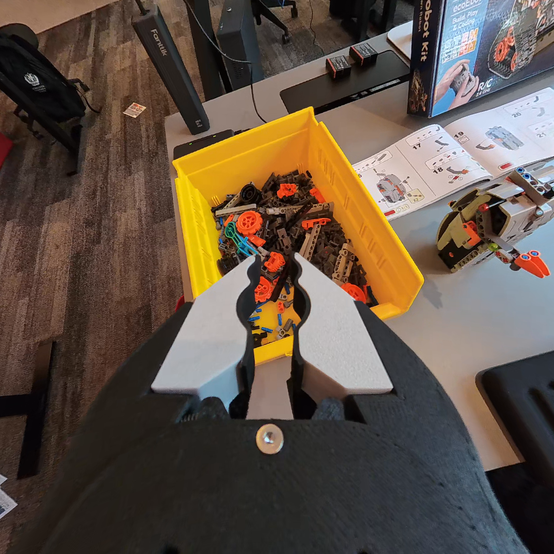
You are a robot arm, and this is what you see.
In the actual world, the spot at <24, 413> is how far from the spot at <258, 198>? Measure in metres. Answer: About 1.431 metres.
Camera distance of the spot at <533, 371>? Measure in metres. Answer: About 0.236 metres.
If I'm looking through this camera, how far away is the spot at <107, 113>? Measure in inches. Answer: About 77.7 inches.
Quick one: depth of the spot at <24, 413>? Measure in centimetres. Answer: About 100.8 centimetres.
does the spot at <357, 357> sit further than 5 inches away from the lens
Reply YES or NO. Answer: NO.
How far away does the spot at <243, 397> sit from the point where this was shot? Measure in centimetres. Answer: About 29.0 centimetres.
